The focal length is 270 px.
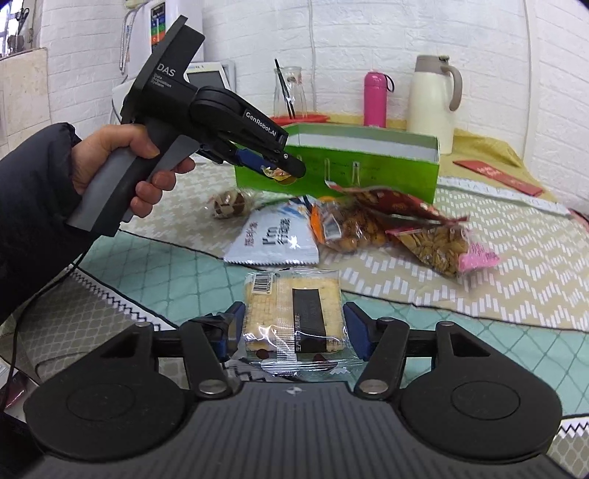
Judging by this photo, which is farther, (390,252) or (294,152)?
(294,152)

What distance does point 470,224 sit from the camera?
279mm

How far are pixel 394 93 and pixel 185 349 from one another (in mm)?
816

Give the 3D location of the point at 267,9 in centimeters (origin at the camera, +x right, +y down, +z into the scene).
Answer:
(-9.1, -75.4, 66.2)

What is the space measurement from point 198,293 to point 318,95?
758 mm

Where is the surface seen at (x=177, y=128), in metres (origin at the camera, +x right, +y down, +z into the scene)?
(-0.092, -0.088, 0.189)

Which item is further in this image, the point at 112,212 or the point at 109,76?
the point at 109,76

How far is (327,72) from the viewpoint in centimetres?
71.8

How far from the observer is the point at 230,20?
71.8 cm

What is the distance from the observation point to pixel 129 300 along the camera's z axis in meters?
0.198

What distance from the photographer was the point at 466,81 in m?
0.559

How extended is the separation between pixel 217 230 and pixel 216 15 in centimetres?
93.2

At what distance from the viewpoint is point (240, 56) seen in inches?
30.89

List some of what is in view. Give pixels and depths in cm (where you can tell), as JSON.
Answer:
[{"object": "white packet", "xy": [274, 240], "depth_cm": 23.6}, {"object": "peanut bag", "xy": [350, 228], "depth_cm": 23.3}, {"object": "seed bag", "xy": [438, 247], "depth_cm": 20.7}, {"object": "clear-wrapped cracker packet", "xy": [295, 313]}, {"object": "small round wrapped snack", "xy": [228, 205], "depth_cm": 30.7}]

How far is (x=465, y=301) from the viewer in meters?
0.178

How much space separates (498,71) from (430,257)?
2.366 ft

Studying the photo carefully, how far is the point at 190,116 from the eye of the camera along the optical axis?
18.2cm

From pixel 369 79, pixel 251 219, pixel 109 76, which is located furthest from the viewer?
pixel 109 76
